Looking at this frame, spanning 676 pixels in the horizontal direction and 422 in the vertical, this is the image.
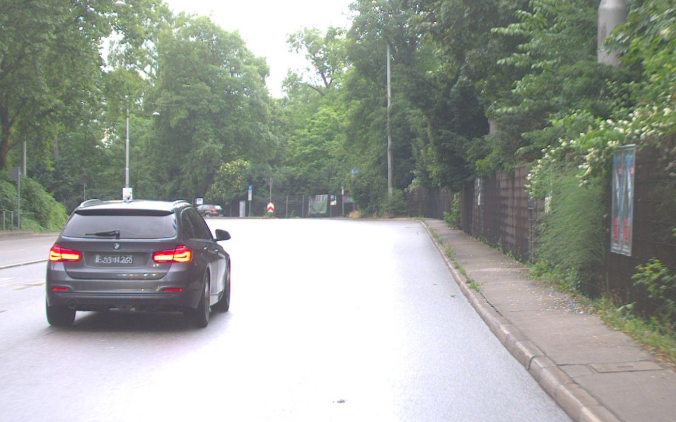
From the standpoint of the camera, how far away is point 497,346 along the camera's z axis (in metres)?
17.6

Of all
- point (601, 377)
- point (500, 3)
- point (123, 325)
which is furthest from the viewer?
point (500, 3)

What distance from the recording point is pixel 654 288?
60.2 feet

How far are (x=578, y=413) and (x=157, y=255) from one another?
7.30 meters

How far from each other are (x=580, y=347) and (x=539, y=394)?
7.92 ft

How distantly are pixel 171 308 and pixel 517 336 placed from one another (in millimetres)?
3644

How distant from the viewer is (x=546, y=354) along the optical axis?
15.7m

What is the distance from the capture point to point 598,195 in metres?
21.3

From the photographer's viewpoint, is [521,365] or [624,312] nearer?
[521,365]

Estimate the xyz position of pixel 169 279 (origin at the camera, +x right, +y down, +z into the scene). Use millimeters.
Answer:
(-1780, 715, 18776)

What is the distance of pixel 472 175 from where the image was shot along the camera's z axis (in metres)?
56.6

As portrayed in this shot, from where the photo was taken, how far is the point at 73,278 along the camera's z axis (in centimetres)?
1873

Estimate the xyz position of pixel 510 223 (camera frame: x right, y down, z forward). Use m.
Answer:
(4.24, 0.32, 43.39)

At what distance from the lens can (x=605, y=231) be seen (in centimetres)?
2118

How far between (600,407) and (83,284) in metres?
8.24

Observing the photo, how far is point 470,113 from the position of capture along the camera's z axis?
55913 mm

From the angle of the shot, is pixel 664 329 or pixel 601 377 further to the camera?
pixel 664 329

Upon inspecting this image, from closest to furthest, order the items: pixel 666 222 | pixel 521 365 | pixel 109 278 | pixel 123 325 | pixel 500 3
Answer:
pixel 521 365 → pixel 666 222 → pixel 109 278 → pixel 123 325 → pixel 500 3

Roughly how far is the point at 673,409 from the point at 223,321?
34.0ft

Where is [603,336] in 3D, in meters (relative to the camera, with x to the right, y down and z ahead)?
(2.56, 1.21, 17.03)

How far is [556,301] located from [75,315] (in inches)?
243

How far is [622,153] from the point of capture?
20262 millimetres

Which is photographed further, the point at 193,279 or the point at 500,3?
the point at 500,3
